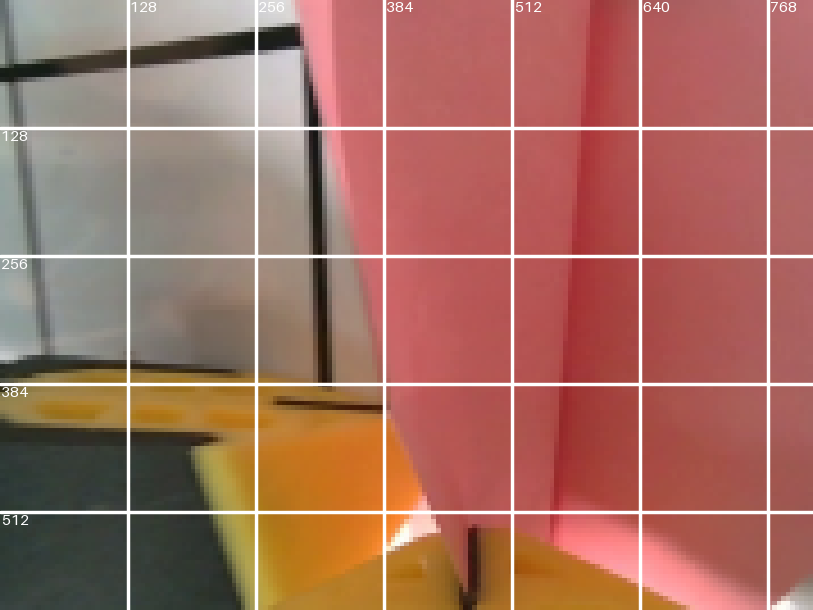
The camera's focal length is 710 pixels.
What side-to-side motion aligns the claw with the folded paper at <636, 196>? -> That's 0.022 m right.
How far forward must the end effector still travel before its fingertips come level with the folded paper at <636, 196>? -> That'd be 0.024 m.
